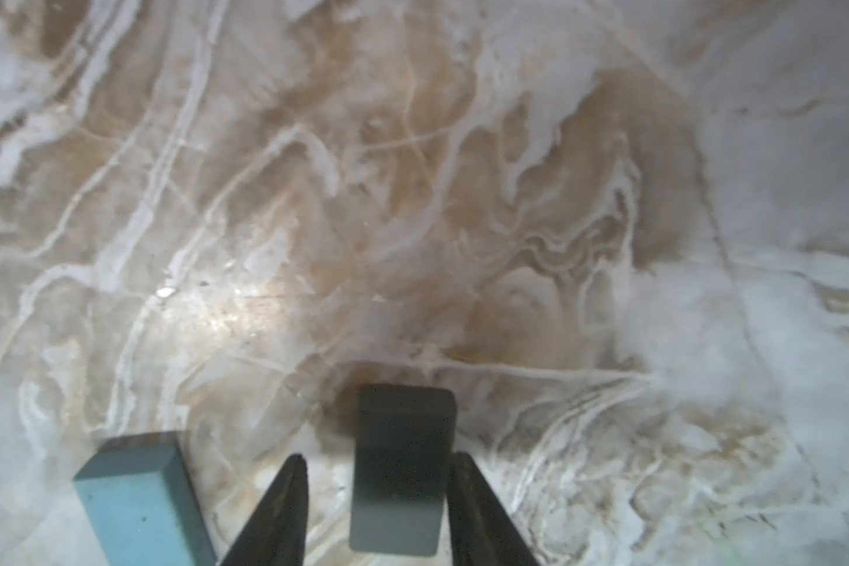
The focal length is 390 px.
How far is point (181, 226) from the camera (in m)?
0.09
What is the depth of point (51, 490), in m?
0.12
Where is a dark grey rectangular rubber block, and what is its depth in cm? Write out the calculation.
Pixel: (413, 505)
Endpoints: (398, 554), (408, 386)
Size in pixels = √((408 - 398)² + (554 - 386)²) = 168 px
True size ≈ 4.3 cm
Depth = focal length × true size / size in pixels = 390 × 4.3 / 168 = 10.0 cm
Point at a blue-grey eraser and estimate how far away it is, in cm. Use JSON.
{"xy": [132, 483], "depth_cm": 10.2}
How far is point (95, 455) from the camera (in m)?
0.11
